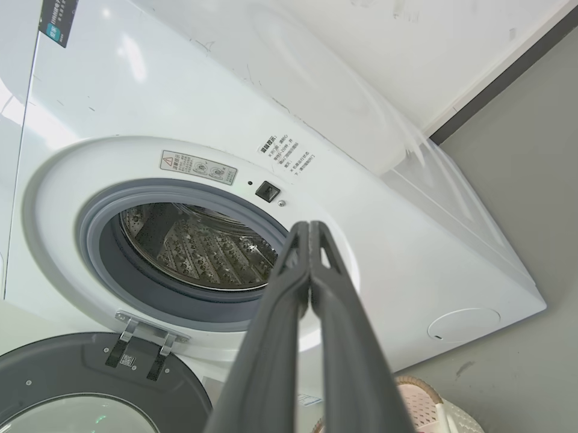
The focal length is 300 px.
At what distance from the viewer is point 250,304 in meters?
0.59

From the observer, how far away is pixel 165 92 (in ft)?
0.86

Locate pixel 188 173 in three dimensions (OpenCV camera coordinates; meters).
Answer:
(-0.113, -0.049, 0.341)

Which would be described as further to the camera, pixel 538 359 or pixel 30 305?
pixel 30 305

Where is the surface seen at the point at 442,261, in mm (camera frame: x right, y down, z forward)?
(200, 59, 374)

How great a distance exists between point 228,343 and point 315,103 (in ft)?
1.62

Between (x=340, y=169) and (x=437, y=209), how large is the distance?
16.2cm

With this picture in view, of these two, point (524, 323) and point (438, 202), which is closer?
point (438, 202)

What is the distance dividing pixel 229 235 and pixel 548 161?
811mm

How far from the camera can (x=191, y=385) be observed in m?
0.57

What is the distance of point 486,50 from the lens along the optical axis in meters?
0.71

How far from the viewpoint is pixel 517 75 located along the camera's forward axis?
2.392ft

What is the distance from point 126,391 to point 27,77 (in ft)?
1.66

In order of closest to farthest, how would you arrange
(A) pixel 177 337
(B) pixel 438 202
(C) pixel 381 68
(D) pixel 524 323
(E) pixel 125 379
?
(B) pixel 438 202, (D) pixel 524 323, (E) pixel 125 379, (A) pixel 177 337, (C) pixel 381 68

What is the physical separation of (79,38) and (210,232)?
674 mm

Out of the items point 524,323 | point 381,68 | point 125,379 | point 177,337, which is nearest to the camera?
point 524,323

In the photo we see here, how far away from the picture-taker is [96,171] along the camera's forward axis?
34.8cm

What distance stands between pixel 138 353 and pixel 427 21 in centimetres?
95.7

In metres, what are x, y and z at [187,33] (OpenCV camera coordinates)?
(-0.082, -0.147, 0.237)

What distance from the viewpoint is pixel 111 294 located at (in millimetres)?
522

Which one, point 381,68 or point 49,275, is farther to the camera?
point 381,68

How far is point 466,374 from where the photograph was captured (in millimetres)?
510

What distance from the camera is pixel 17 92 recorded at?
27.7 cm
